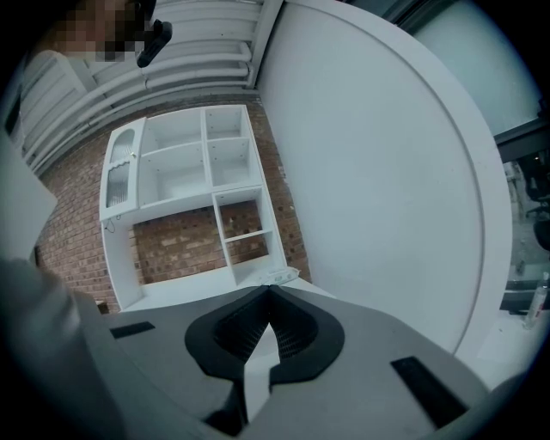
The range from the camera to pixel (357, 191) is 50.9 centimeters.
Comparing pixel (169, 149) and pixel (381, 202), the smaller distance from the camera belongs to pixel (381, 202).
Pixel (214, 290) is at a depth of 59.3 centimeters.
